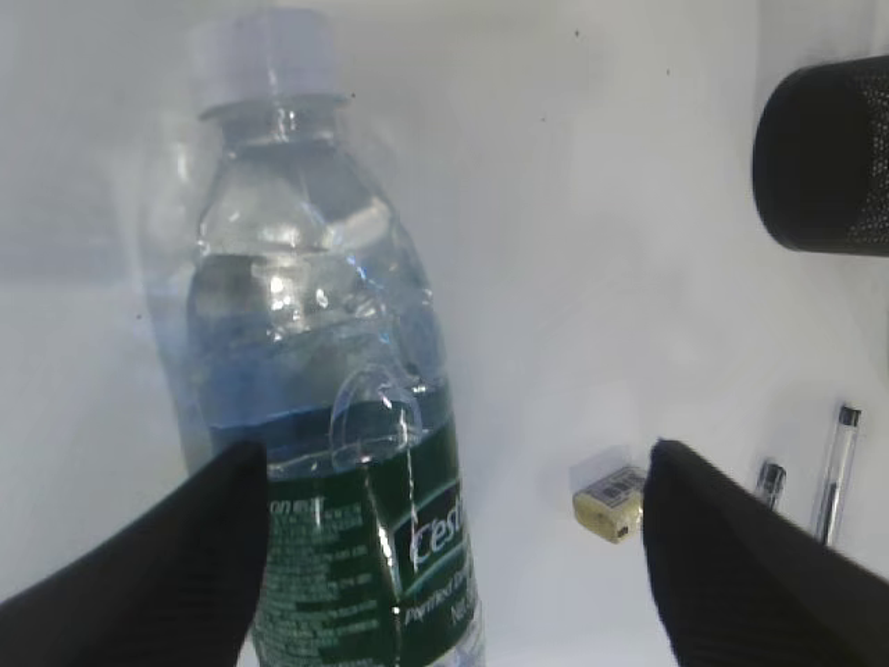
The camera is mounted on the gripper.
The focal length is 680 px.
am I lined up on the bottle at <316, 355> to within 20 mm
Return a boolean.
False

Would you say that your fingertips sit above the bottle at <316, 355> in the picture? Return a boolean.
False.

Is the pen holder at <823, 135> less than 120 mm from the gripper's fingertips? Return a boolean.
False

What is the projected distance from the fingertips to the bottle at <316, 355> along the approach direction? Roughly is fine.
~3 cm.

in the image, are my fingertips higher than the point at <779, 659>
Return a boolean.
True.

